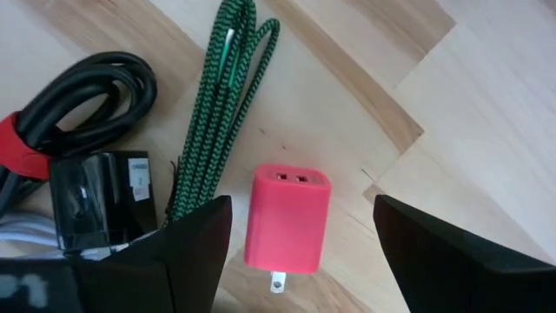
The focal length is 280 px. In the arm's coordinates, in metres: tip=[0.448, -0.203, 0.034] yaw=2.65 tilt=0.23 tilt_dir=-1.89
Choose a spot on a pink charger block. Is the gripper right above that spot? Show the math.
Pink charger block: at (285, 216)
Where the gripper would land: (305, 206)
Gap right in the picture ≈ -0.009 m
Gap up in the picture ≈ -0.005 m
Picture right, in the arm's axes = (cos(yaw), sin(yaw)) = (cos(2.65), sin(2.65)) = (-0.882, 0.472)
Picture up, in the arm's axes = (-sin(yaw), cos(yaw)) = (-0.472, -0.882)
Move = gap right × picture right + gap up × picture up = -0.009 × (-0.882, 0.472) + (-0.005) × (-0.472, -0.882) = (0.010, 0.000) m
Goal = tip + move = (0.448, -0.203) + (0.010, 0.000) = (0.458, -0.203) m
Length of the move = √(0.010² + 0.000²) = 0.010 m
Lined up (within 0.02 m)? 0.010 < 0.02, so yes
